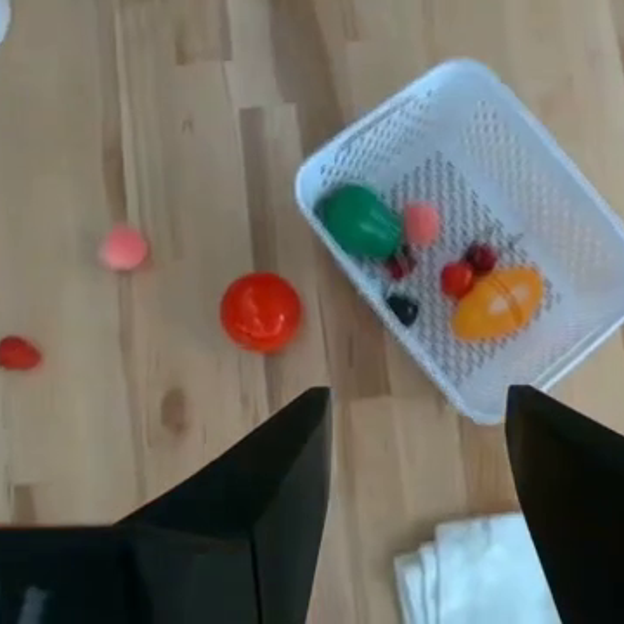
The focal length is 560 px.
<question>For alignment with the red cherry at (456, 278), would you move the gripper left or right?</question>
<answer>right</answer>
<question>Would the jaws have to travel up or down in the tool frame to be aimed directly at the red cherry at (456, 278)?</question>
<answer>down</answer>
